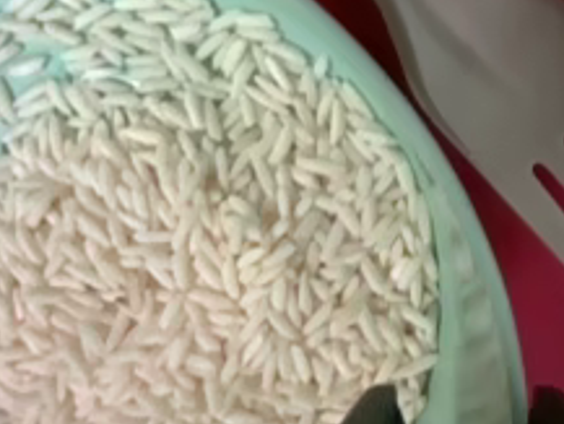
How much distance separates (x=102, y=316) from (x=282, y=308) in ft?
0.085

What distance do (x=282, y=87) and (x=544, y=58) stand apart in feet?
0.122

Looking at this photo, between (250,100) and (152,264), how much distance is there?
0.027m

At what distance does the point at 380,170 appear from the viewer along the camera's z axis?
0.354 feet

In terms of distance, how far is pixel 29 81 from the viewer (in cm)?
11.9

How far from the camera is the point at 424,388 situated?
0.113m

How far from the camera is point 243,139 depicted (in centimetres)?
11.3

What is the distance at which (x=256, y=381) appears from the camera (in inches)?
4.88

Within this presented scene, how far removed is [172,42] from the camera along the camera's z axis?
11.1 cm

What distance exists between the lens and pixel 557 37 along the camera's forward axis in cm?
11.2

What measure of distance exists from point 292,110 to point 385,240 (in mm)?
21

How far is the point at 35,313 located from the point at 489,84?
0.071 metres

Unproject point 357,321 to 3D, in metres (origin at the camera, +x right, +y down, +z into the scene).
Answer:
(0.010, 0.015, 0.116)

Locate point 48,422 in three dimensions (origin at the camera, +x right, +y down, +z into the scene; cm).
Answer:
(-3.2, 3.0, 13.5)

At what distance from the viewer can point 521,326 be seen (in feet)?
0.423

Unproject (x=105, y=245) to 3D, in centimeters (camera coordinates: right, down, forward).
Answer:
(-2.3, 0.4, 12.4)

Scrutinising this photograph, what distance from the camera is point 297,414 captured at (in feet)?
0.407
